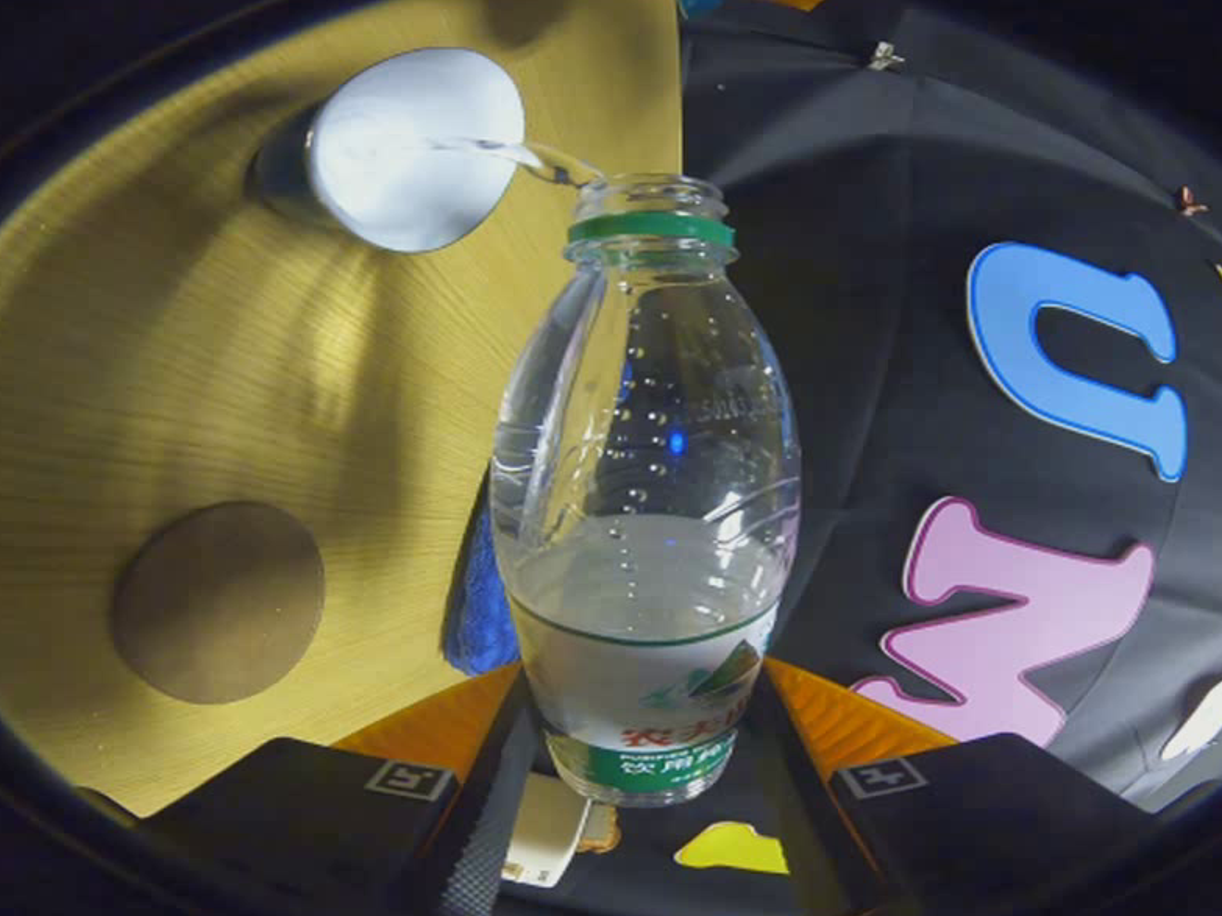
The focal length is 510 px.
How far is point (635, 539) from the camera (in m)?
0.091
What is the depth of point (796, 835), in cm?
8.2
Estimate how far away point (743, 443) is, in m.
0.088
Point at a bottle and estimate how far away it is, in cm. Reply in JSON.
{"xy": [642, 500], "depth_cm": 8.9}
